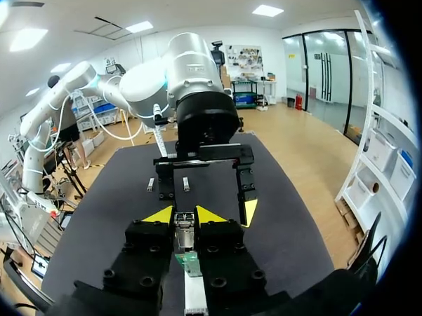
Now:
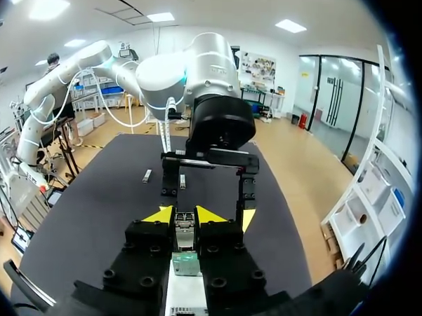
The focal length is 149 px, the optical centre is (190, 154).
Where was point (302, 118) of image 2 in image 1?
[297, 99]
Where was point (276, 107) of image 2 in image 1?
[269, 94]
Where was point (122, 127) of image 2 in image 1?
[121, 141]
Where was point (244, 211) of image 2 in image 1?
[246, 202]
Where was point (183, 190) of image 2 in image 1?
[187, 192]
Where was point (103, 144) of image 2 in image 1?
[105, 162]
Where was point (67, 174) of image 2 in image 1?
[76, 197]
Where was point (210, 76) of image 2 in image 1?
[188, 75]
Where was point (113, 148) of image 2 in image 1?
[114, 164]
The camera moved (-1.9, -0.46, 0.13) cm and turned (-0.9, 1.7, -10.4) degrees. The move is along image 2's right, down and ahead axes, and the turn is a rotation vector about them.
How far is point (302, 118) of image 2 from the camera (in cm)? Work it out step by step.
In image 1: (297, 99)
Lens distortion: too large to triangulate
Estimated depth ≈ 324.2 cm
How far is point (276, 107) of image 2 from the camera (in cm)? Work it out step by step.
In image 1: (269, 94)
Lens distortion: too large to triangulate
Estimated depth ≈ 374.9 cm
